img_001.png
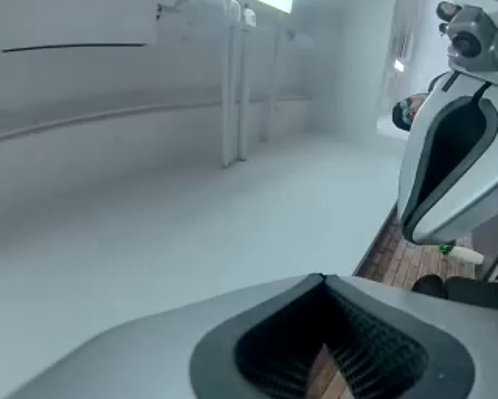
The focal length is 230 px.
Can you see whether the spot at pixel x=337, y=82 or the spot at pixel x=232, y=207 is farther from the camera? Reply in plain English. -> The spot at pixel x=337, y=82, I'd say.
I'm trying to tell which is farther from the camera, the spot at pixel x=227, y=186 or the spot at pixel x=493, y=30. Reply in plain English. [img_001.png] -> The spot at pixel x=227, y=186 is further away.
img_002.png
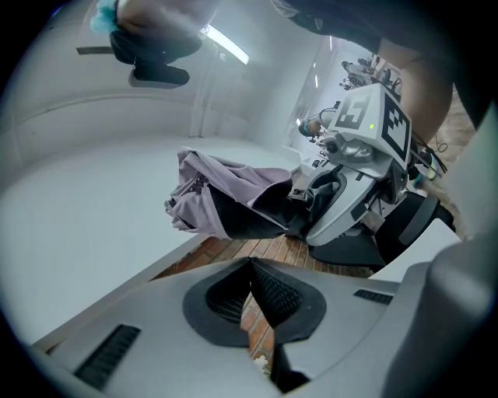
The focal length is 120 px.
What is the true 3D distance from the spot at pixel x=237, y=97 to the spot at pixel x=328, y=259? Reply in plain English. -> Straight line: 2.88 metres.
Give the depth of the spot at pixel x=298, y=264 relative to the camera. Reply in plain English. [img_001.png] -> 1.08 metres or so.
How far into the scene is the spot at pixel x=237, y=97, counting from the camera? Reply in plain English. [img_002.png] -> Roughly 1.94 metres.
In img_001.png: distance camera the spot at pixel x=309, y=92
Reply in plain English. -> I'd estimate 3.01 metres.
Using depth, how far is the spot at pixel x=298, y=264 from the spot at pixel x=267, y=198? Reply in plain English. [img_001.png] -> I'd say 0.61 metres.
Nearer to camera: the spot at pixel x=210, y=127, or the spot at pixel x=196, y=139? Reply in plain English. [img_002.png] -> Should be the spot at pixel x=196, y=139.
